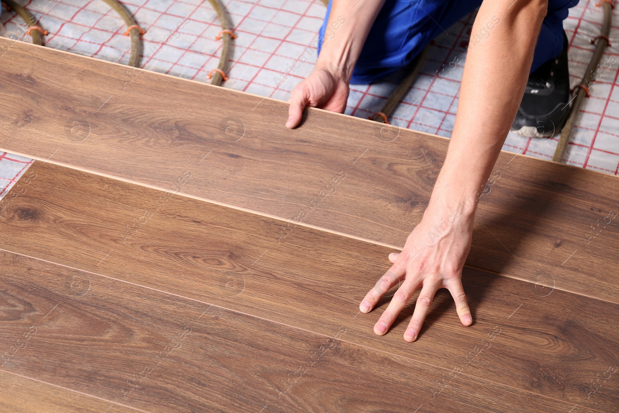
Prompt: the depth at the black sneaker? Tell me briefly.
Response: It's 1.114 m away.

